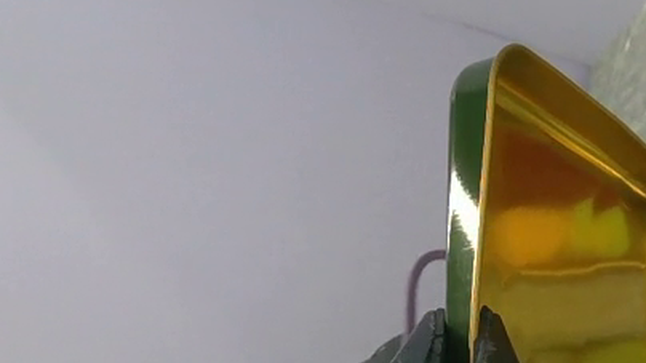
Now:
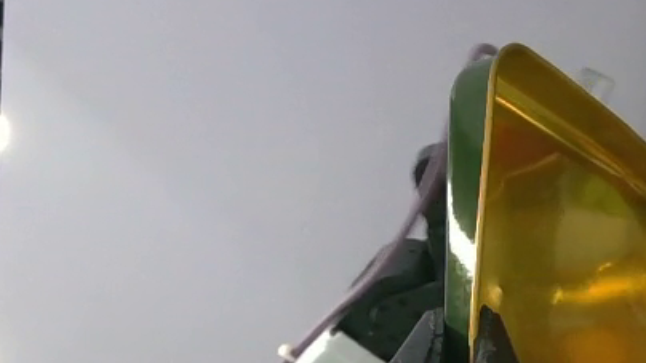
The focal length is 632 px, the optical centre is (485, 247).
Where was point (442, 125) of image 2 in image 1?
[381, 195]
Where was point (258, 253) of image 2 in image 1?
[185, 293]
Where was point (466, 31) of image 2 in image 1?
[411, 118]
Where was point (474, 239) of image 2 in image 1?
moved
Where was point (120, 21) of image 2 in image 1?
[85, 60]
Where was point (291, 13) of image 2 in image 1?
[255, 79]
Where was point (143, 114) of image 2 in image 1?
[90, 146]
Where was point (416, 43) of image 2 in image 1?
[366, 122]
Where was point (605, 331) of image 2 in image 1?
moved
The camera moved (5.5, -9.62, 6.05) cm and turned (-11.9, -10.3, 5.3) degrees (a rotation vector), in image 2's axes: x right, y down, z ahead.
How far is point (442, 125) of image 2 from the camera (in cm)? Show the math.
Match in image 1: (381, 195)
Lens distortion: small
Corrected for the turn = (381, 195) rotated by (11.9, 10.3, -5.3) degrees = (483, 65)
Parallax in y = 65 - 125 = -60 px
Pixels from centre = 65 - 247 = -182 px
Depth = (focal length * move down - pixels from centre * move ahead) / parallax = (632 * (-9.62) - (-182) * 6.05) / (-60) = (-6079.84 - (-1101.1)) / (-60) = -4978.74 / (-60) = 83.0 cm
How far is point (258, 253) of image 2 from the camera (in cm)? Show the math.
Match in image 1: (185, 293)
Lens distortion: small
Corrected for the turn = (185, 293) rotated by (11.9, 10.3, -5.3) degrees = (313, 183)
Parallax in y = 183 - 253 = -70 px
Pixels from centre = 183 - 247 = -64 px
Depth = (focal length * move down - pixels from centre * move ahead) / parallax = (632 * (-9.62) - (-64) * 6.05) / (-70) = (-6079.84 - (-387.2)) / (-70) = -5692.64 / (-70) = 81.3 cm
